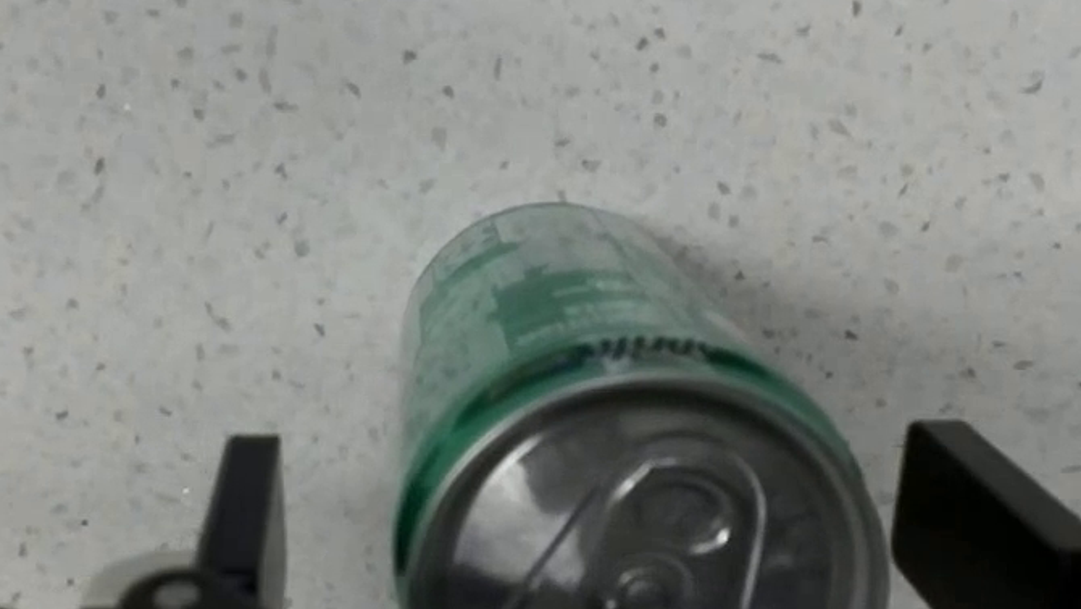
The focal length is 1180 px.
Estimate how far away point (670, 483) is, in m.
0.140
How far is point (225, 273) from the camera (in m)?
0.225
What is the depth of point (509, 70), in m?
0.213
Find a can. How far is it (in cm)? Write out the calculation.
Pixel: (638, 516)
Opposite edges: (404, 476), (852, 457)
Apparent size = √((852 - 404)² + (476 - 457)²) = 448 px
Real size ≈ 5.3 cm
Depth = focal length × real size / apparent size = 1180 × 5.3 / 448 = 14.0 cm
